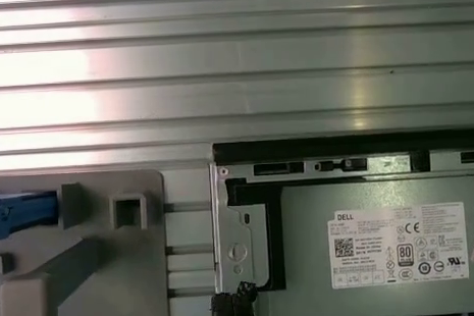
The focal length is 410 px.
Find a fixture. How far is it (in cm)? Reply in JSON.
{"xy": [44, 281], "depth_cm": 23.4}
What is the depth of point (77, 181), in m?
0.373
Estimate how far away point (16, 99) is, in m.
0.379
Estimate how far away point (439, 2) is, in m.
0.385
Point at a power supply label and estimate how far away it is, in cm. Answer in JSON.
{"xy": [402, 247], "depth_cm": 22.1}
